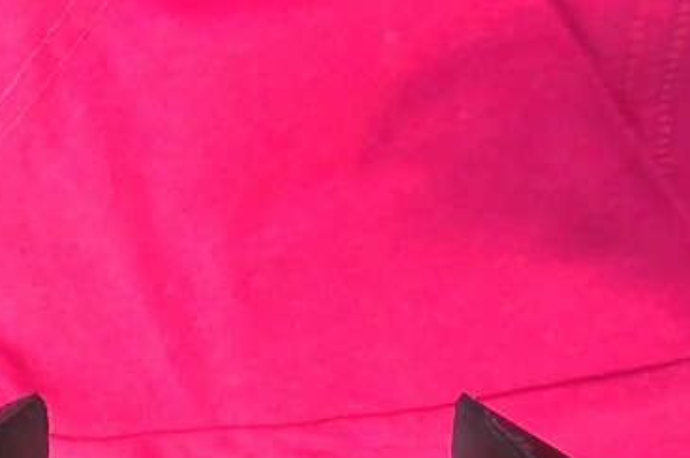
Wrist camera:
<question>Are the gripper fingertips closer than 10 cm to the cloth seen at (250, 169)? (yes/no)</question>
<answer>yes</answer>
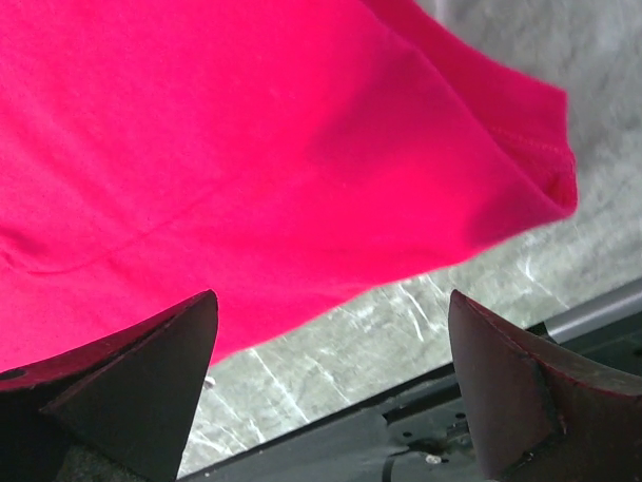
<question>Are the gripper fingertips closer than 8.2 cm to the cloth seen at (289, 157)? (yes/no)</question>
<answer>yes</answer>
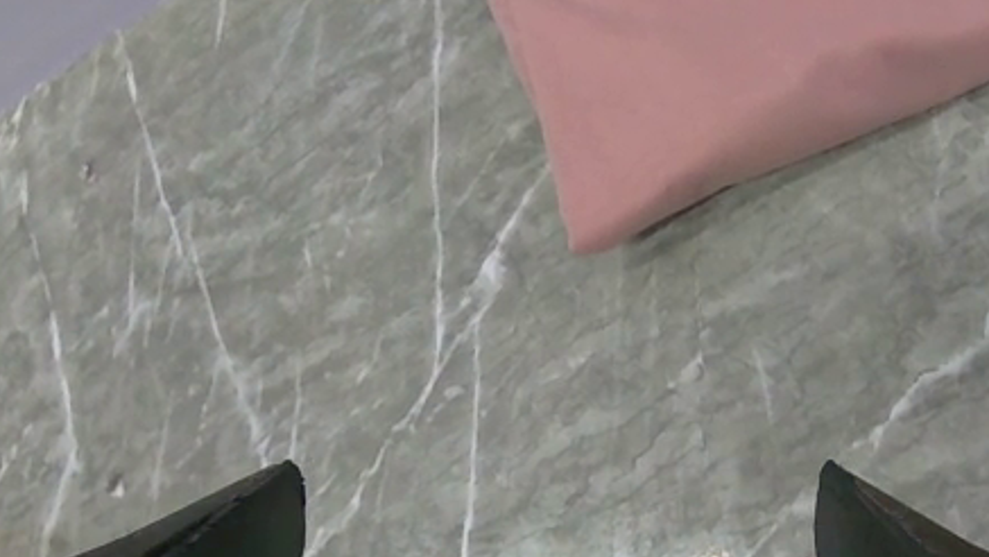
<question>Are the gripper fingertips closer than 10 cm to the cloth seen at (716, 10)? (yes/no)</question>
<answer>no</answer>
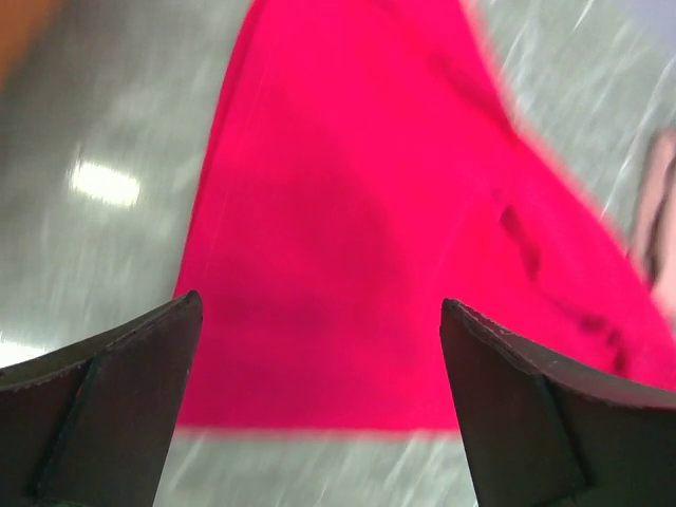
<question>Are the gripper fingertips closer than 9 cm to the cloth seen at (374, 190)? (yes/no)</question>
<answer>no</answer>
